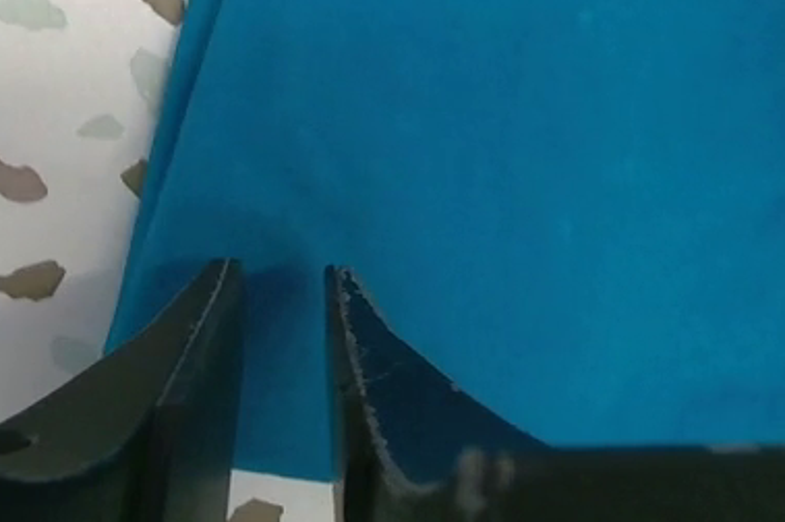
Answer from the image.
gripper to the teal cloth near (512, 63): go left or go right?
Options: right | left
right
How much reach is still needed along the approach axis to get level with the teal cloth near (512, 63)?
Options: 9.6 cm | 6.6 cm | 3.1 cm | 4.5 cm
6.6 cm
